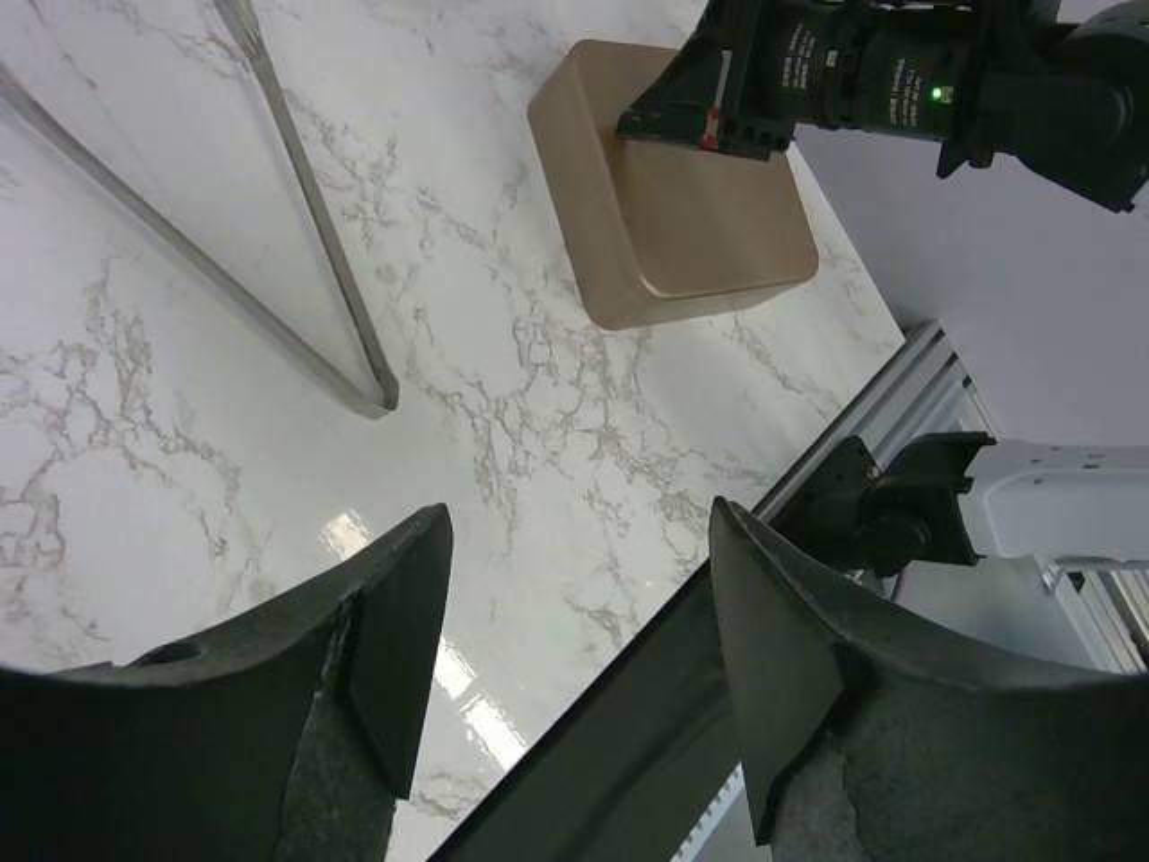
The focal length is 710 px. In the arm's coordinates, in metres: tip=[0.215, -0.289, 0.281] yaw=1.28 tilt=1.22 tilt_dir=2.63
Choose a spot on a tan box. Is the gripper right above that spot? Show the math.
Tan box: at (675, 232)
Where the gripper would land: (327, 592)
Offset right in the image: about 0.183 m
Offset up in the image: about 0.231 m
Image right, in the arm's axes = (cos(yaw), sin(yaw)) = (cos(1.28), sin(1.28)) = (0.287, 0.958)
Image up, in the arm's axes = (-sin(yaw), cos(yaw)) = (-0.958, 0.287)
Move = offset right * image right + offset up * image up = 0.183 * (0.287, 0.958) + 0.231 * (-0.958, 0.287) = (-0.169, 0.242) m
Target = tip + move = (0.215, -0.289) + (-0.169, 0.242) = (0.046, -0.047) m
Distance to move = sqrt((-0.169)^2 + 0.242^2) = 0.295 m
Lined up (within 0.02 m)? 0.295 >= 0.02, so no
